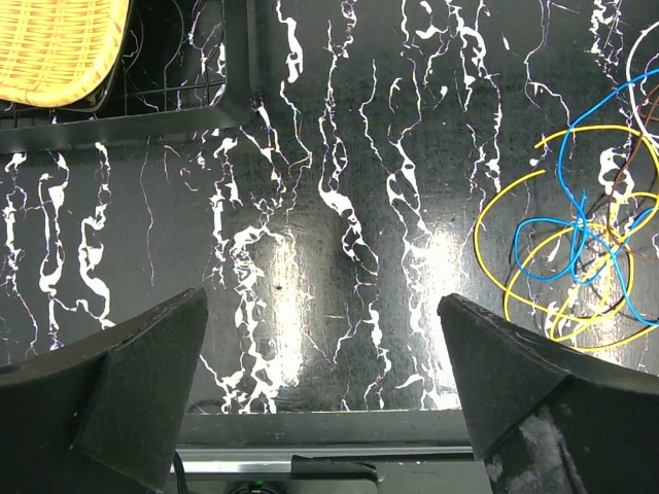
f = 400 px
Could you estimate how far the orange woven tray at 60,45 is from the fingertips of the gripper?
Options: 194 millimeters | 124 millimeters | 303 millimeters | 80 millimeters
303 millimeters
